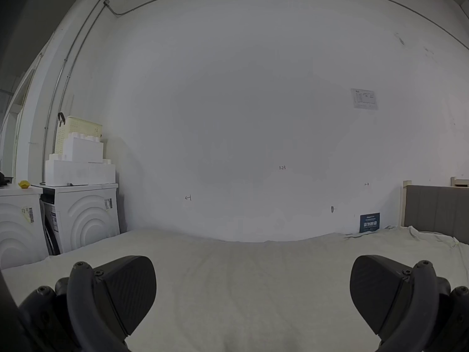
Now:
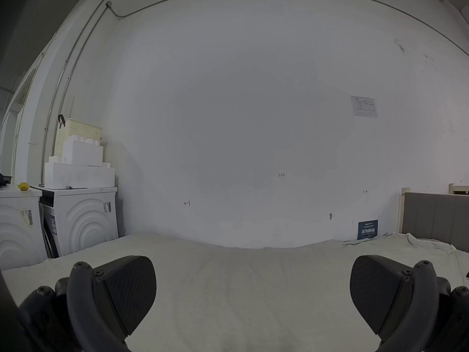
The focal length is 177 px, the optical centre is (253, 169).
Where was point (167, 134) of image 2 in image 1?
[167, 129]
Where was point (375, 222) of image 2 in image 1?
[377, 215]
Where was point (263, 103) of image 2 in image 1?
[262, 96]
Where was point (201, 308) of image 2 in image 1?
[202, 301]
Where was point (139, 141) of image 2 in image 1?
[139, 137]
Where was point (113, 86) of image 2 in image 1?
[112, 83]
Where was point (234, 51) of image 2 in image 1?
[233, 45]
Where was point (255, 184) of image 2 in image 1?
[256, 177]
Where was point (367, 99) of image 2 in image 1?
[367, 91]
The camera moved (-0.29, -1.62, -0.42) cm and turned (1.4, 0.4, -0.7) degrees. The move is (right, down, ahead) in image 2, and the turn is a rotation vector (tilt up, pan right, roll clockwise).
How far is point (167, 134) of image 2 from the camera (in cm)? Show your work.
Match in image 1: (167, 129)
Lens distortion: too large to triangulate
Depth by eye ≈ 120.0 cm
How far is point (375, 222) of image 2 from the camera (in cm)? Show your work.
Match in image 1: (377, 215)
Lens distortion: too large to triangulate
Depth by eye ≈ 105.5 cm
